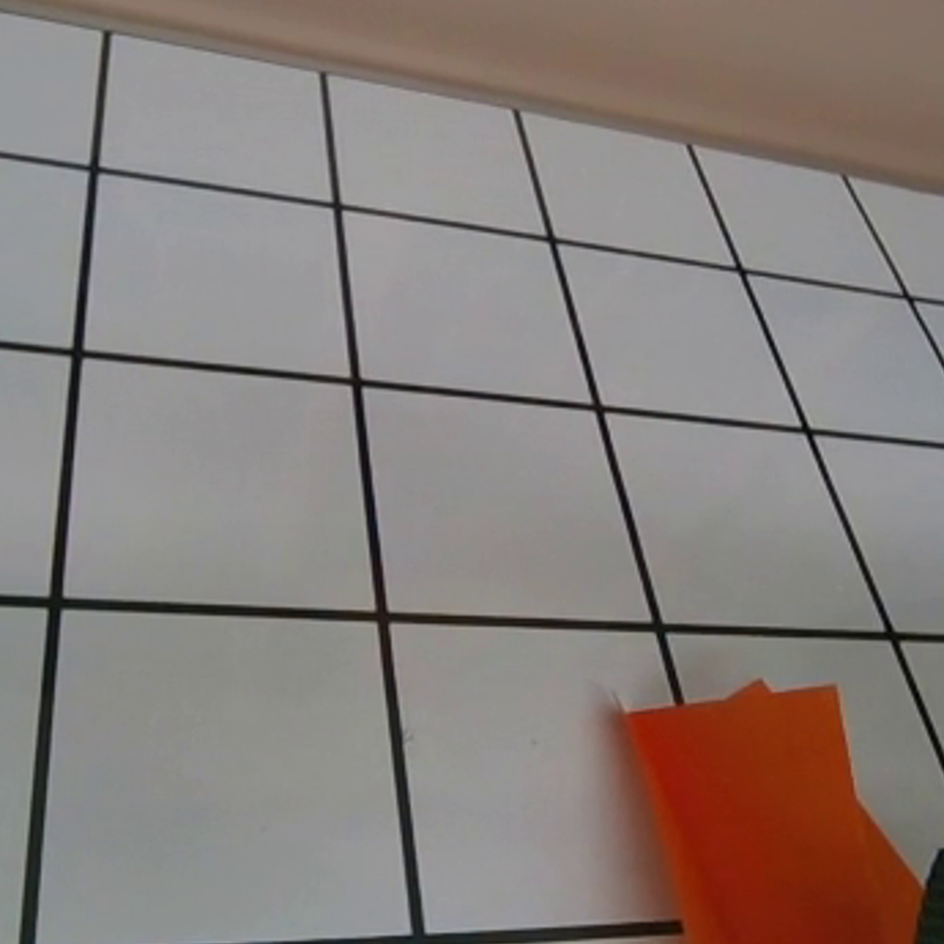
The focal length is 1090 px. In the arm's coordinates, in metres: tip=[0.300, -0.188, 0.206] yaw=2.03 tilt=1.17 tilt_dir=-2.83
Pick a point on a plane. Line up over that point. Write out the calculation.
Plane: pixel (781, 866)
Going straight down, the gripper lands: below the image
Gap right in the image ≈ 0.169 m
Gap up in the image ≈ 0.087 m
Image right, in the arm's axes = (cos(yaw), sin(yaw)) = (cos(2.03), sin(2.03)) = (-0.443, 0.896)
Image up, in the arm's axes = (-sin(yaw), cos(yaw)) = (-0.896, -0.443)
Move = gap right · image right + gap up · image up = 0.169 · (-0.443, 0.896) + 0.087 · (-0.896, -0.443) = (-0.153, 0.113) m
Target = tip + move = (0.300, -0.188) + (-0.153, 0.113) = (0.147, -0.075) m
Distance to move = √((-0.153)² + 0.113²) = 0.190 m
Lined up before moving (within 0.02 m)? 0.190 ≥ 0.02, so no
